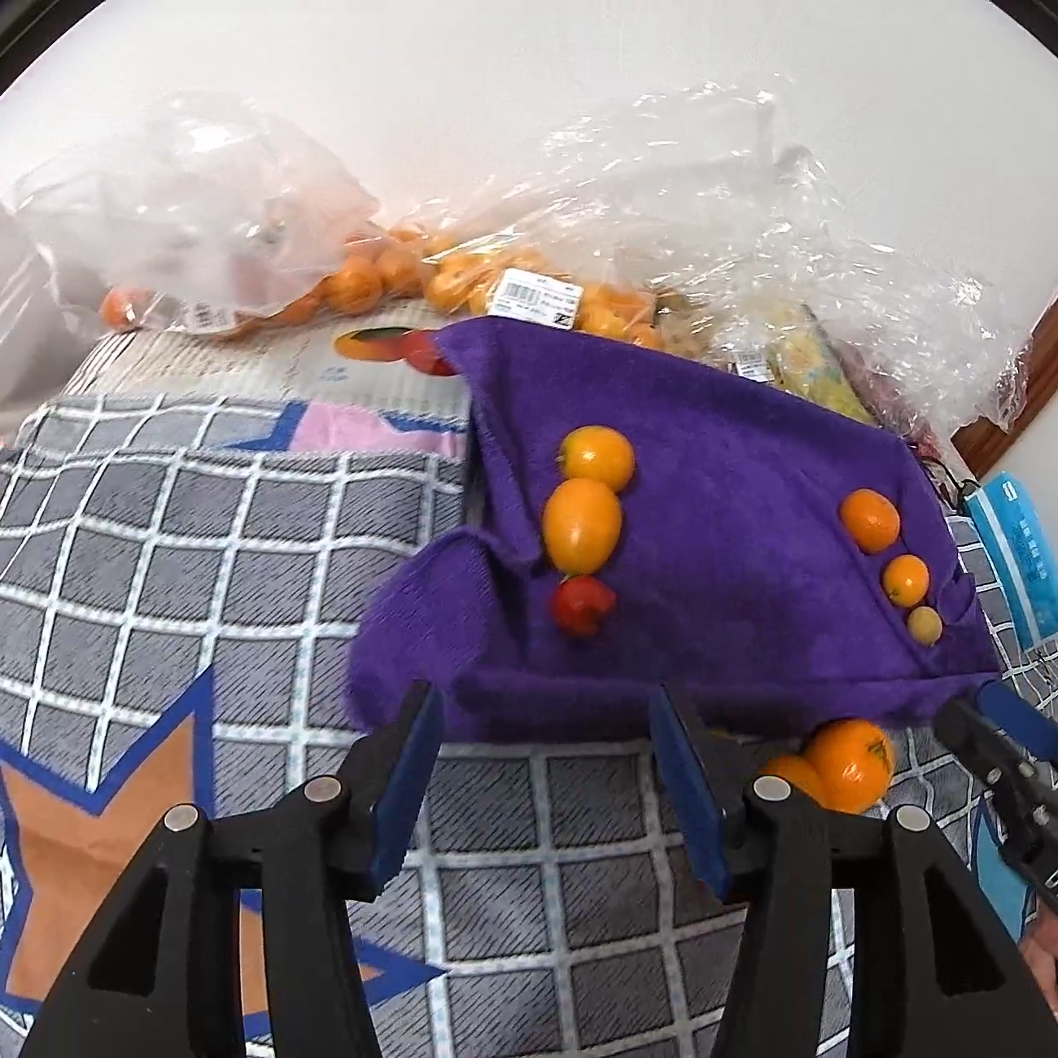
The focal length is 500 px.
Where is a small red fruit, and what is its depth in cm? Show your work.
Position in the image: (582, 605)
Endpoints: (560, 630), (598, 579)
Apparent size = √((598 − 560)² + (630 − 579)²) = 64 px
Real size ≈ 2.3 cm
Depth = focal length × real size / apparent size = 500 × 2.3 / 64 = 18.0 cm
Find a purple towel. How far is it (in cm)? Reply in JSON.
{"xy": [719, 488], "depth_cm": 26.7}
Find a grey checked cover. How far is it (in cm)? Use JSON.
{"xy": [148, 570], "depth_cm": 15.9}
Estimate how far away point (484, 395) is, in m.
0.208
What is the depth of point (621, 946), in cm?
13.4
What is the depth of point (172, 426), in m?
0.193
